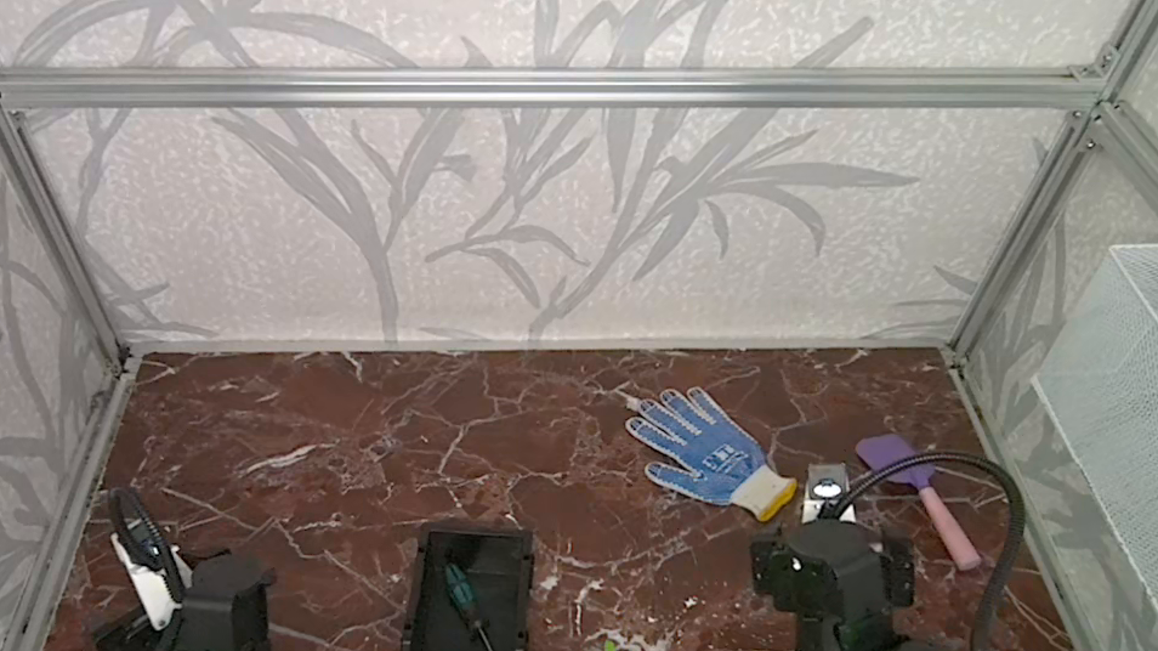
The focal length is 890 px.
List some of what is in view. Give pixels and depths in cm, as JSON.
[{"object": "black plastic bin", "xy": [466, 634], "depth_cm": 96.0}, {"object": "green handled screwdriver", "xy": [455, 581], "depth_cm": 97.8}, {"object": "blue dotted work glove", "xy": [717, 465], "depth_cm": 110.7}]
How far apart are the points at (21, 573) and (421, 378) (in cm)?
54.1
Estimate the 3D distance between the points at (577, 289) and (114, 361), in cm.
65.5
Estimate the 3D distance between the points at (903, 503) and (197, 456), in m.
0.869
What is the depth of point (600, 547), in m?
1.036
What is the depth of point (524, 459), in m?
1.120
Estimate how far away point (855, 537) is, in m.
0.692
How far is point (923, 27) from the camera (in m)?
0.941
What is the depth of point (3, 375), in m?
1.030
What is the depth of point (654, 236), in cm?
114.7
